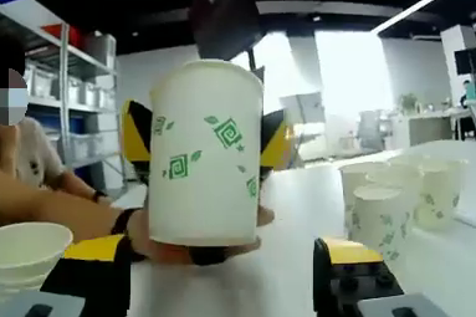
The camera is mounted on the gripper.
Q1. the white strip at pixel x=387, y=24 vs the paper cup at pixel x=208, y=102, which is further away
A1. The white strip

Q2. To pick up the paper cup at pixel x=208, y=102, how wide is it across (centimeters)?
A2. Approx. 5.8 centimeters

